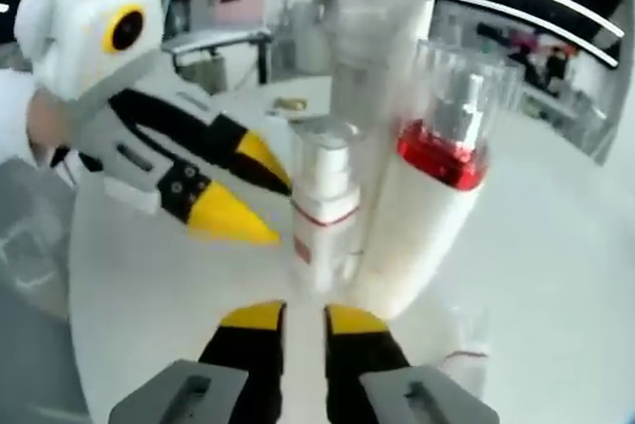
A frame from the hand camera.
The small bottle @ (326,193) has a depth from the camera of 11.4 cm.
Side to side, the width of the small bottle @ (326,193) is about 3.3 cm.
